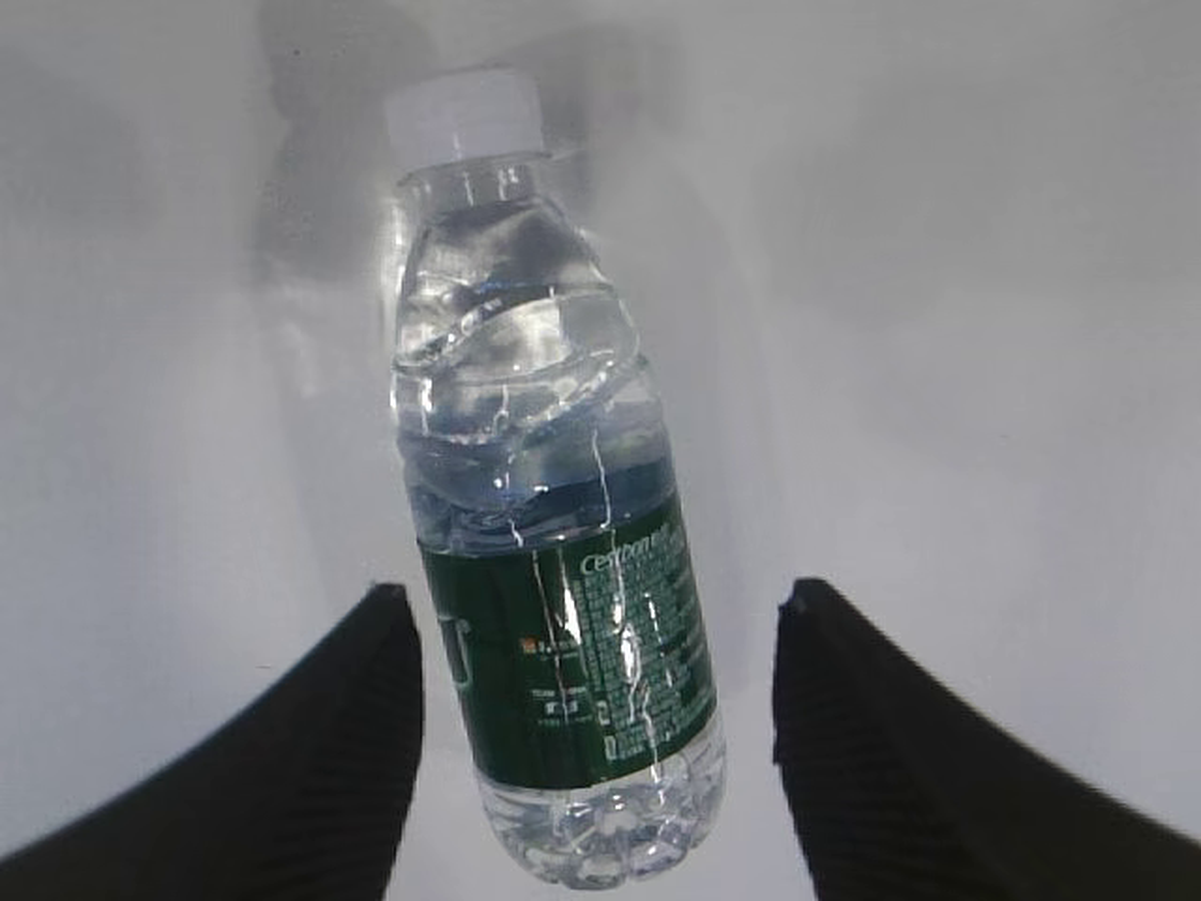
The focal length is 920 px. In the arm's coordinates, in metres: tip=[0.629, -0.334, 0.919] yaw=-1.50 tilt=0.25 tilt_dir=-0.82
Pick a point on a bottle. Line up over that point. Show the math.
Bottle: pixel (554, 582)
Where the gripper would land: (524, 455)
Gap right in the image ≈ 0.005 m
Gap up in the image ≈ -0.025 m
Image right, in the arm's axes = (cos(yaw), sin(yaw)) = (cos(-1.50), sin(-1.50)) = (0.071, -0.997)
Image up, in the arm's axes = (-sin(yaw), cos(yaw)) = (0.997, 0.071)
Move = gap right * image right + gap up * image up = 0.005 * (0.071, -0.997) + (-0.025) * (0.997, 0.071) = (-0.025, -0.007) m
Target = tip + move = (0.629, -0.334) + (-0.025, -0.007) = (0.604, -0.341) m
Distance to move = sqrt((-0.025)^2 + (-0.007)^2) = 0.026 m
Lined up before the move (within 0.02 m)? 0.026 >= 0.02, so no
